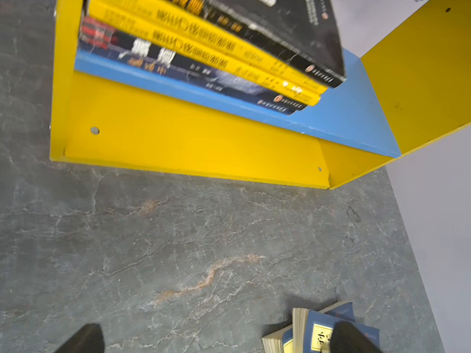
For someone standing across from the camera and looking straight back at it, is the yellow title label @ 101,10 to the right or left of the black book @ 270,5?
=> Right
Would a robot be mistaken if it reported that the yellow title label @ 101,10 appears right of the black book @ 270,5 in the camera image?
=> Yes
